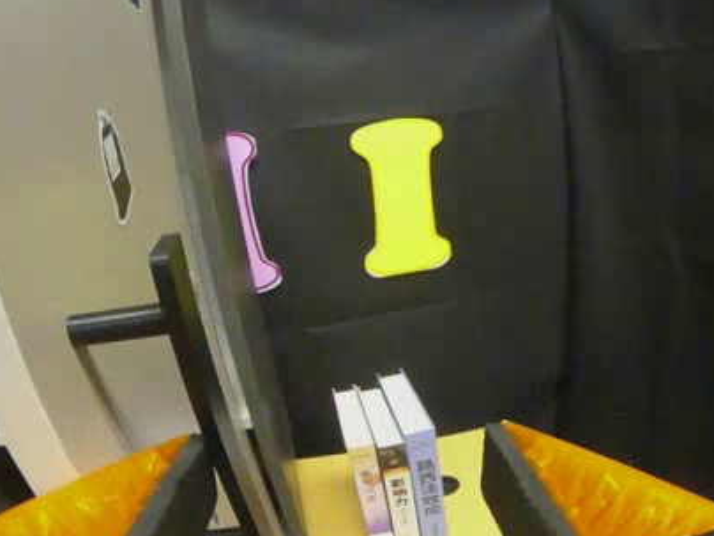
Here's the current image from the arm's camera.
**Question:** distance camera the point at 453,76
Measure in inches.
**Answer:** Depth: 39.0 inches.

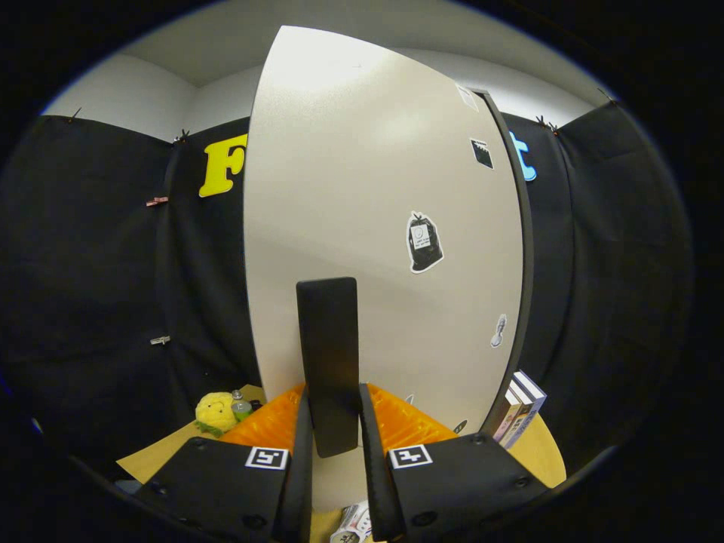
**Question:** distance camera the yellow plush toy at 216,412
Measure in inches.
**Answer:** Depth: 18.5 inches.

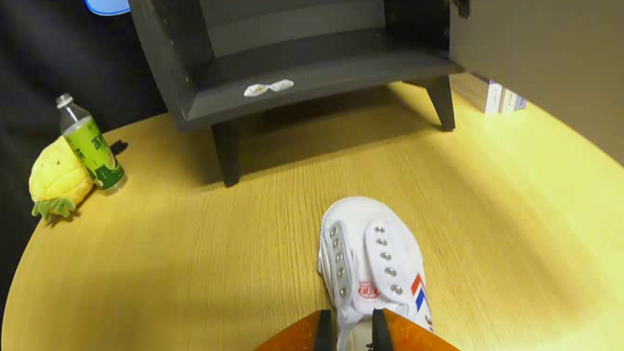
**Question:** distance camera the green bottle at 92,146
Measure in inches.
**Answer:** Depth: 15.6 inches.

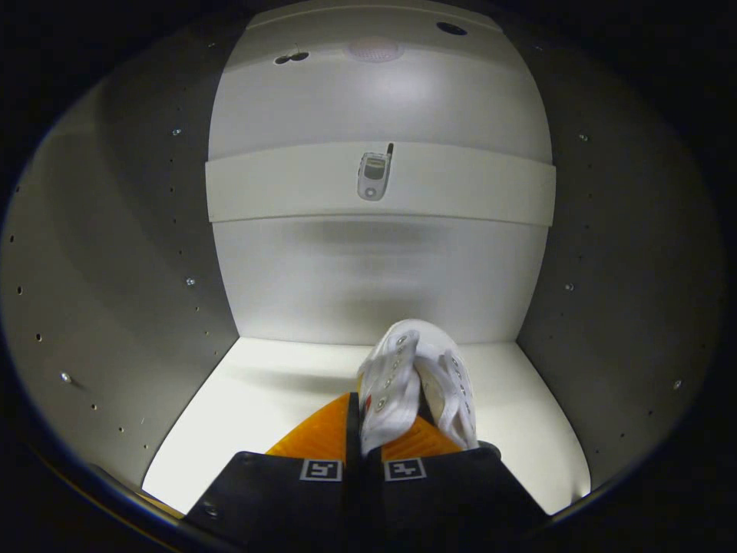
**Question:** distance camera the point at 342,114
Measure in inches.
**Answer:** Depth: 7.1 inches.

